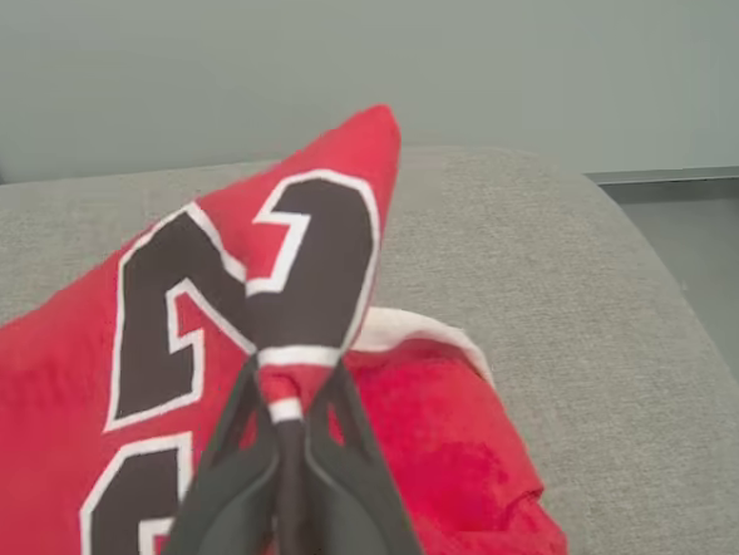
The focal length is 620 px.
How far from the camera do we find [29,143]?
1.993ft

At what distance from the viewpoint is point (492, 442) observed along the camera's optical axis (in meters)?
0.217

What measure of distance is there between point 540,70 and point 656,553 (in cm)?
53.3

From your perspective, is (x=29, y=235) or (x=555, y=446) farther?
(x=29, y=235)

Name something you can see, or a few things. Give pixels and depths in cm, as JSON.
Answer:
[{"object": "white hem", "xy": [422, 327], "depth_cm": 21.3}]

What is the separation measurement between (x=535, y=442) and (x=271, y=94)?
0.473 m

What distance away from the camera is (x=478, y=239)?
33.8 cm

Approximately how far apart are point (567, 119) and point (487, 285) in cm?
47.7

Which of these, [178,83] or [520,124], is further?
[520,124]

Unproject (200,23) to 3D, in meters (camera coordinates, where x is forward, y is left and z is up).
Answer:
(0.549, 0.153, 0.228)

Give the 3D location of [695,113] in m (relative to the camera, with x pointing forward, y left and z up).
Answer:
(0.758, -0.362, 0.184)

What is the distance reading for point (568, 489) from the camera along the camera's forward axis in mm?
246

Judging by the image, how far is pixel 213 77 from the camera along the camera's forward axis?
1.943 feet

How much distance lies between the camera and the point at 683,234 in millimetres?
893

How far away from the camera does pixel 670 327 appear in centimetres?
32.1

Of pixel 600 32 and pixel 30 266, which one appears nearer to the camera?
pixel 30 266

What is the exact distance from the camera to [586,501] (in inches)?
9.61

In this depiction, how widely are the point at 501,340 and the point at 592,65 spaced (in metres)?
0.483
